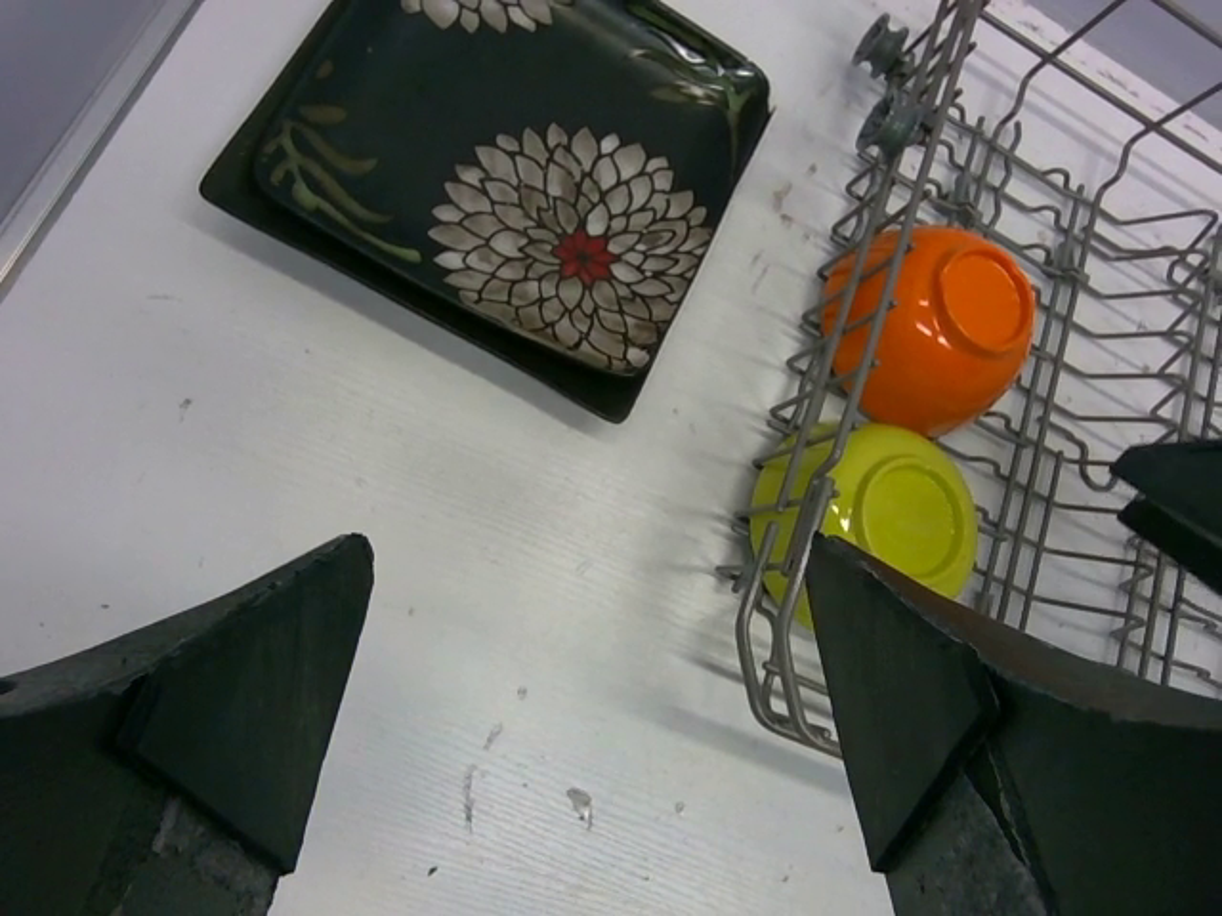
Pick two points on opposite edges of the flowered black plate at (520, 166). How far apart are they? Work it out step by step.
Real size ~ 20.1 cm
Opposite edges: (309, 34), (705, 250)
Size in pixels = sqrt((705 - 309)**2 + (250 - 34)**2) = 451 px
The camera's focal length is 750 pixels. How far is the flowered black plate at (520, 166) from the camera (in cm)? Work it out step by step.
Distance = focal length * real size / size in pixels = 750 * 20.1 / 451 = 33.4 cm
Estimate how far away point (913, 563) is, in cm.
33.2
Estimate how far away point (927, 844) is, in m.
0.089
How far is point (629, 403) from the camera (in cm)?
34.3
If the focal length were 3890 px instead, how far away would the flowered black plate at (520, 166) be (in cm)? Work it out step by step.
Distance = focal length * real size / size in pixels = 3890 * 20.1 / 451 = 173.4 cm
